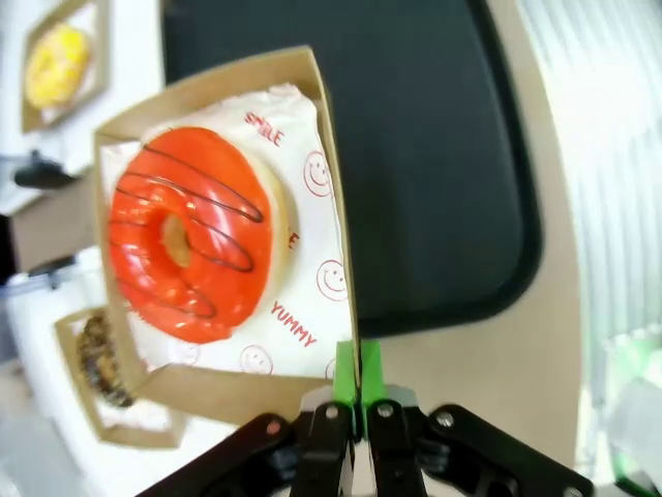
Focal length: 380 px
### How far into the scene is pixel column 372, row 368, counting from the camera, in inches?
4.8

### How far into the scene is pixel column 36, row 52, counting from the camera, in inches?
11.0

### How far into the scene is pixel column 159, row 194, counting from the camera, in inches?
5.2

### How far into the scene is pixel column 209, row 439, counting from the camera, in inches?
12.6

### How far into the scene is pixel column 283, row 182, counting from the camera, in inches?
5.7

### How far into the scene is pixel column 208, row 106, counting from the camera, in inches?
6.0

